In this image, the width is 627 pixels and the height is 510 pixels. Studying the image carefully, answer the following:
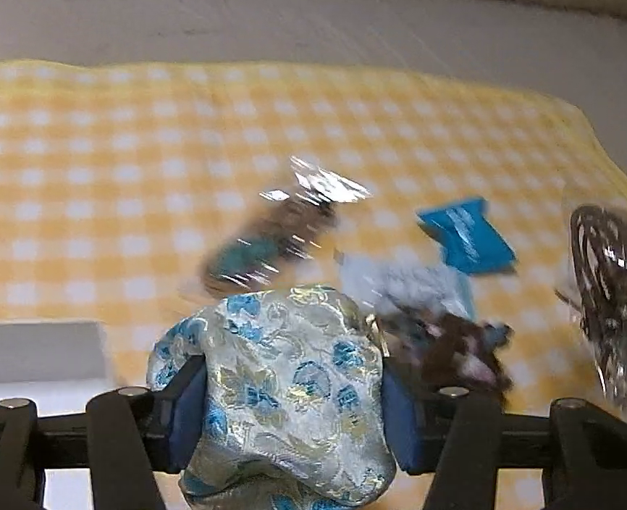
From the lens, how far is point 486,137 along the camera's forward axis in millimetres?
554

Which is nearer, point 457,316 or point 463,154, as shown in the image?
point 457,316

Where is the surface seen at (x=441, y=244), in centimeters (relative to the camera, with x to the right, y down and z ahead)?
(10.1, -0.8, 41.8)

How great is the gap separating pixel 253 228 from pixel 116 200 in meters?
0.108

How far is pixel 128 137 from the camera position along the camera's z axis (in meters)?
0.438

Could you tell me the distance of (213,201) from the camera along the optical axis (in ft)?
1.343

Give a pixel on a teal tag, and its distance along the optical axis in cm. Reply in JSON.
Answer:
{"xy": [265, 242], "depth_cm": 37.7}

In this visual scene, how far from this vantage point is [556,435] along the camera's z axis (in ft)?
0.284

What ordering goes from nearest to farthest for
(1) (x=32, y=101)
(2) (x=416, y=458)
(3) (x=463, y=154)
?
(2) (x=416, y=458) < (1) (x=32, y=101) < (3) (x=463, y=154)

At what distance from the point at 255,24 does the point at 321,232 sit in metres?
0.370

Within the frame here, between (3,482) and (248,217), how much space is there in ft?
1.126

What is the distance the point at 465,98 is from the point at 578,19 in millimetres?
641

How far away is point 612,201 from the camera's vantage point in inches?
21.13

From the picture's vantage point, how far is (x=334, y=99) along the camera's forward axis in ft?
1.763

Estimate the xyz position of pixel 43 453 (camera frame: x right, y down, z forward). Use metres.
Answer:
(-0.050, 0.038, 0.088)

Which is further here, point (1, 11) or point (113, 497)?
point (1, 11)

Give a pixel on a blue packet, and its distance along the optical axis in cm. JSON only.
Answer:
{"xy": [470, 235], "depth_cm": 40.9}

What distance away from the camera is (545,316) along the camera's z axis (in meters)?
0.390

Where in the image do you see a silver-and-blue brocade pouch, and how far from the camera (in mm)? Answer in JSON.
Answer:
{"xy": [289, 380], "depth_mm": 135}

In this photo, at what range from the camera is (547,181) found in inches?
20.82
